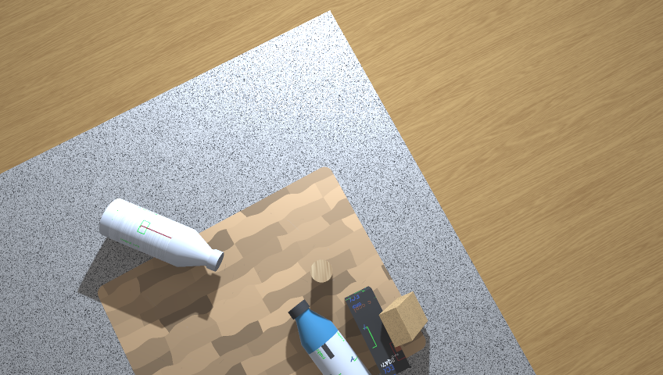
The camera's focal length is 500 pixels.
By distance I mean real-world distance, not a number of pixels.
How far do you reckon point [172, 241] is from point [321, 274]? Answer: 21 centimeters
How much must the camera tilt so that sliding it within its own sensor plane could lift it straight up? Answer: 81 degrees
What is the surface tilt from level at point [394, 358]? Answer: 0 degrees
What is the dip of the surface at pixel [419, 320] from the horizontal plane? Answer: 62 degrees
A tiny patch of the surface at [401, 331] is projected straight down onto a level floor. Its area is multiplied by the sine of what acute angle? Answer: 62 degrees
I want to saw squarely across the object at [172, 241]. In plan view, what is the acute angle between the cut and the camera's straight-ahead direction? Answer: 22 degrees
